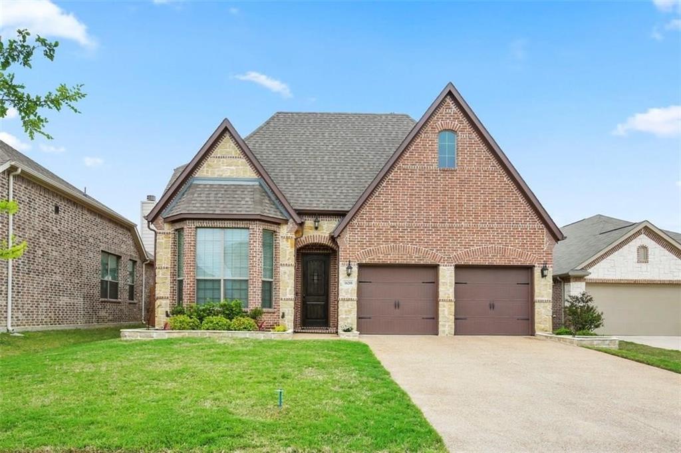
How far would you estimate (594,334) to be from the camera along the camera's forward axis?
17.3 m

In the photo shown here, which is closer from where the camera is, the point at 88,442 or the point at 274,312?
the point at 88,442

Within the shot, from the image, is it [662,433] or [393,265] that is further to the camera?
[393,265]

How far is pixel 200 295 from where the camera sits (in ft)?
55.2

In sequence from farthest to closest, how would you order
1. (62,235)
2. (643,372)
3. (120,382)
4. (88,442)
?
(62,235)
(643,372)
(120,382)
(88,442)

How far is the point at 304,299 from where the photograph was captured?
19234 mm

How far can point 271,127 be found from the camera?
21672 millimetres

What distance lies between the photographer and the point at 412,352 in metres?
13.9

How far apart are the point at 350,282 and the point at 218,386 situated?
8.94m

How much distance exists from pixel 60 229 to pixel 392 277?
36.6 ft

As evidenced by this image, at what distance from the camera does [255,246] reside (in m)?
16.9

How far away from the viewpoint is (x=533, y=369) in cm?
1198

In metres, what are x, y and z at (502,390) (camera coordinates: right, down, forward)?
(2.63, 2.65, 9.92)

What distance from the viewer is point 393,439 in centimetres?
698

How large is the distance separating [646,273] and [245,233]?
1535cm

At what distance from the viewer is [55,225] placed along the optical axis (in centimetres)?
1998

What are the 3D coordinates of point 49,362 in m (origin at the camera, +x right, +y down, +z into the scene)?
(-5.35, 2.51, 11.26)

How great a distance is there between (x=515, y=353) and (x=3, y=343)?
1242cm

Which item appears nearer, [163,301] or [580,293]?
[163,301]

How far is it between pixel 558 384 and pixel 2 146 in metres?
17.4

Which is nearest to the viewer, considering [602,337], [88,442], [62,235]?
[88,442]

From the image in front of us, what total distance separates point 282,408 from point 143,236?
28594 mm

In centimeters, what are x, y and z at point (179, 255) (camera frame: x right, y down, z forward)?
(-456, 81, 1731)
